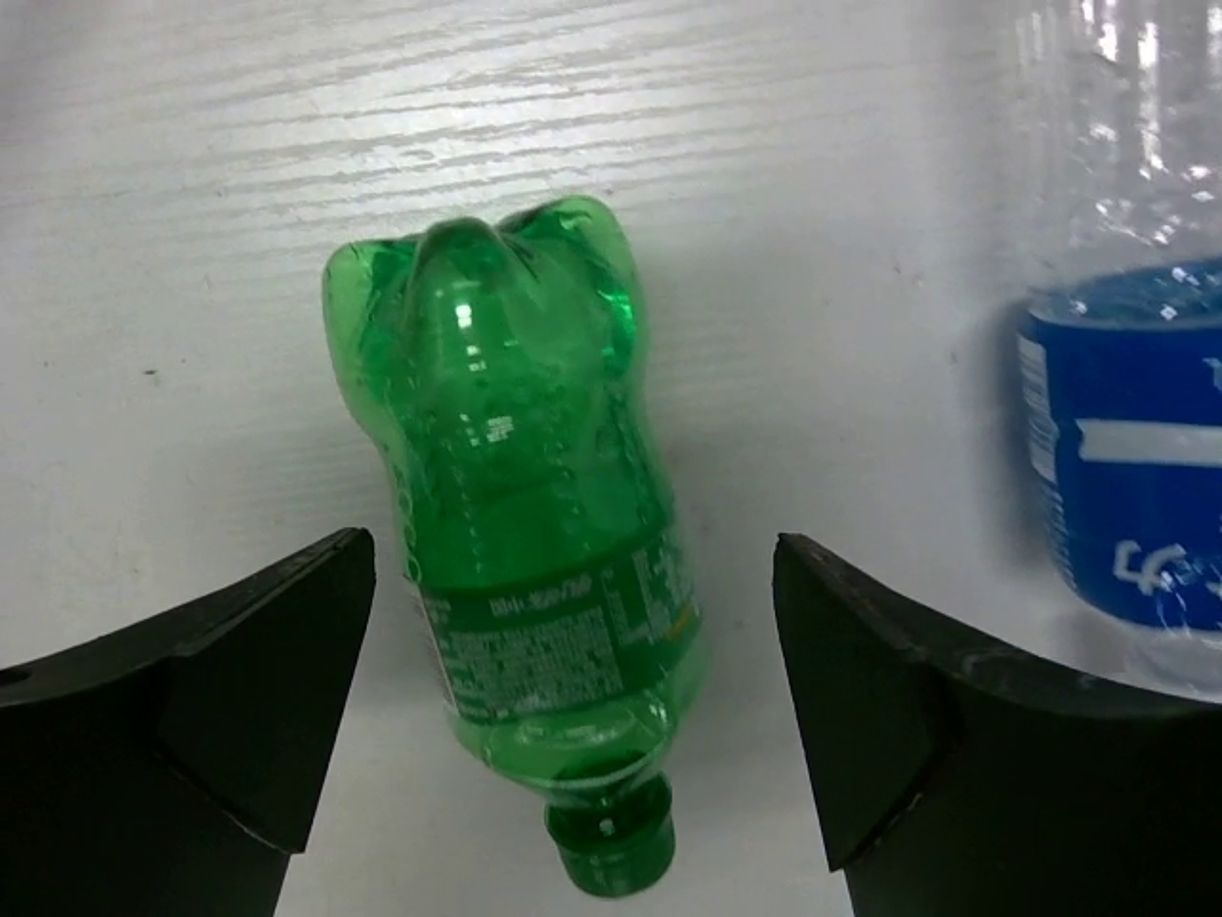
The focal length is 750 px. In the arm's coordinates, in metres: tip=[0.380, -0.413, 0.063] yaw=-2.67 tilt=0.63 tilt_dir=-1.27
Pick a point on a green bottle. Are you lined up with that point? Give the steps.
Green bottle: at (489, 344)
Spot straight below the gripper: (569, 550)
Gap right in the picture ~ -0.014 m
Gap up in the picture ~ 0.042 m
Picture right, in the arm's axes = (cos(yaw), sin(yaw)) = (cos(-2.67), sin(-2.67)) = (-0.891, -0.454)
Picture up, in the arm's axes = (-sin(yaw), cos(yaw)) = (0.454, -0.891)
Move = gap right * picture right + gap up * picture up = -0.014 * (-0.891, -0.454) + 0.042 * (0.454, -0.891) = (0.032, -0.031) m
Goal = tip + move = (0.380, -0.413) + (0.032, -0.031) = (0.412, -0.444) m
Distance to move = sqrt(0.032**2 + (-0.031)**2) = 0.045 m
Lined up (within 0.02 m)? 0.045 >= 0.02, so no
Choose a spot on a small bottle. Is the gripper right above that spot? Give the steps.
Small bottle: at (1117, 96)
Spot straight below the gripper: (569, 550)
Gap right in the picture ~ 0.135 m
Gap up in the picture ~ 0.093 m
Picture right, in the arm's axes = (cos(yaw), sin(yaw)) = (cos(-2.67), sin(-2.67)) = (-0.891, -0.454)
Picture up, in the arm's axes = (-sin(yaw), cos(yaw)) = (0.454, -0.891)
Move = gap right * picture right + gap up * picture up = 0.135 * (-0.891, -0.454) + 0.093 * (0.454, -0.891) = (-0.078, -0.144) m
Goal = tip + move = (0.380, -0.413) + (-0.078, -0.144) = (0.302, -0.557) m
Distance to move = sqrt((-0.078)**2 + (-0.144)**2) = 0.164 m
Lined up (within 0.02 m)? 0.164 >= 0.02, so no
